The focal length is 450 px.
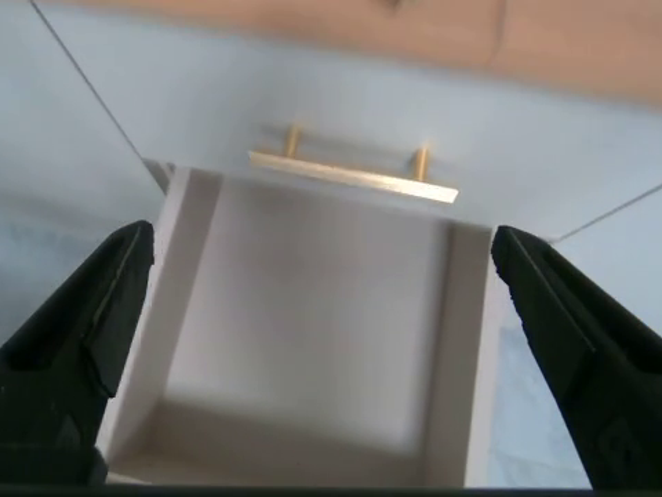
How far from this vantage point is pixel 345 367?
1.886ft

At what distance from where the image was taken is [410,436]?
0.56 metres

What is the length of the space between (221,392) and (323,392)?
0.13 m

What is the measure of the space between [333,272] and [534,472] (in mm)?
620

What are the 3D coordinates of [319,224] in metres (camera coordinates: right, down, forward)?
(-0.018, -0.033, 0.614)

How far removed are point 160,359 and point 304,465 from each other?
0.22m

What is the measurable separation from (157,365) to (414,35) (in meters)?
0.45

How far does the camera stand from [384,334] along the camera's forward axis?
58.8cm

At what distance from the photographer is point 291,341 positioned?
579 mm

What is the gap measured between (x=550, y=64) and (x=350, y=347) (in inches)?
17.35

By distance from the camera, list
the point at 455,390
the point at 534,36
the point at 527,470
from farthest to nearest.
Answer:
the point at 527,470, the point at 455,390, the point at 534,36

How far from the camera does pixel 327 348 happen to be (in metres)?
0.58

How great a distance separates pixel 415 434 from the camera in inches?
21.95

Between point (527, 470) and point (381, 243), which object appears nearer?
point (381, 243)

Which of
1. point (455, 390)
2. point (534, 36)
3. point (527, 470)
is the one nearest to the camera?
point (534, 36)

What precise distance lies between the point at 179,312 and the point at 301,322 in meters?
0.16

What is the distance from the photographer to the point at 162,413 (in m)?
0.54

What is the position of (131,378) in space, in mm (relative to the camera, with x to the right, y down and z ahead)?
(-199, 130, 426)

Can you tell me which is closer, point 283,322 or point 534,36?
point 534,36

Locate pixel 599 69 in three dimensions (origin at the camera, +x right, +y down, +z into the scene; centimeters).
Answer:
(11.6, -7.8, 20.1)

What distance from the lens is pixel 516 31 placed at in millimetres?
204

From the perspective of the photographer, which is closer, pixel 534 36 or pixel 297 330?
pixel 534 36

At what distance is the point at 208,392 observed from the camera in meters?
0.55
